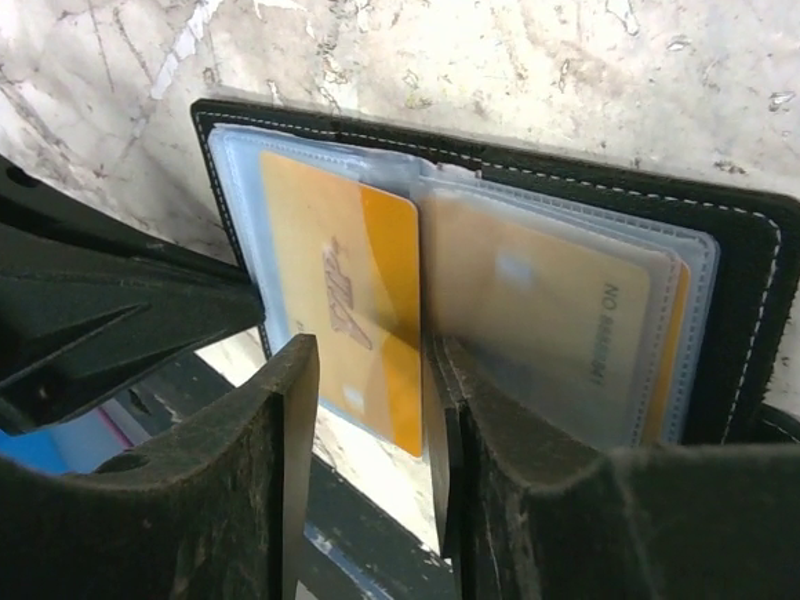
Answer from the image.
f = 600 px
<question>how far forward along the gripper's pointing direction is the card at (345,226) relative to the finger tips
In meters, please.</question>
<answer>0.026</answer>
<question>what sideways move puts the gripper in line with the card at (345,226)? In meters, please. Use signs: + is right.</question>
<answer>-0.007</answer>
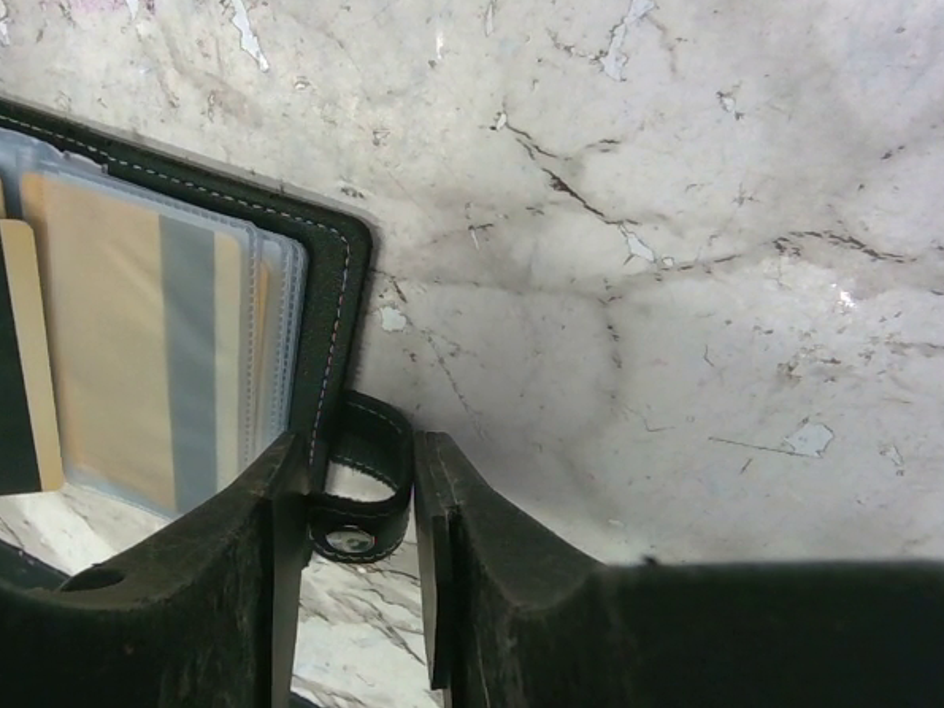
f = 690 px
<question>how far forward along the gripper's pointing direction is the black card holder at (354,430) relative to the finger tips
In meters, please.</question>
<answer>0.006</answer>
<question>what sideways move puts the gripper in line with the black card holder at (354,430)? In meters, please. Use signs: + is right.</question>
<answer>-0.002</answer>
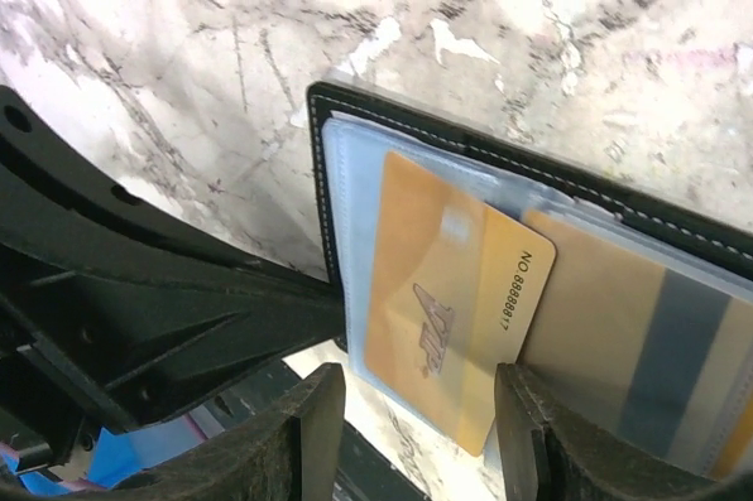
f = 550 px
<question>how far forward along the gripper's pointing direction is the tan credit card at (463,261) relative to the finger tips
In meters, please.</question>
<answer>0.022</answer>
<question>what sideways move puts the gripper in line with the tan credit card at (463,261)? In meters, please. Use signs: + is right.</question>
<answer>+0.012</answer>
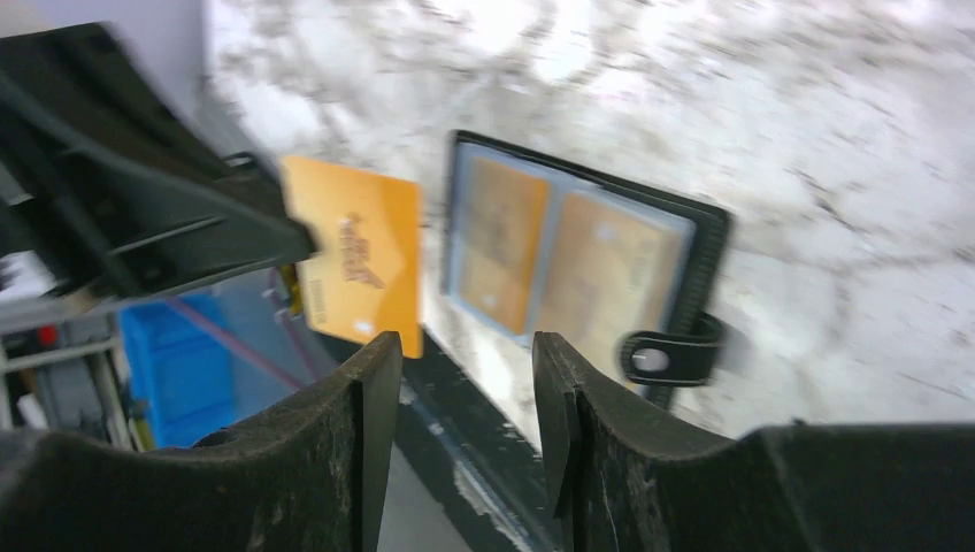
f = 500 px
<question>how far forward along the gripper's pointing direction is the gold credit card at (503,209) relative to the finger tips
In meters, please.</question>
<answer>0.110</answer>
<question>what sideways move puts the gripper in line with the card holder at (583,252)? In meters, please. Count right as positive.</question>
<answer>+0.049</answer>
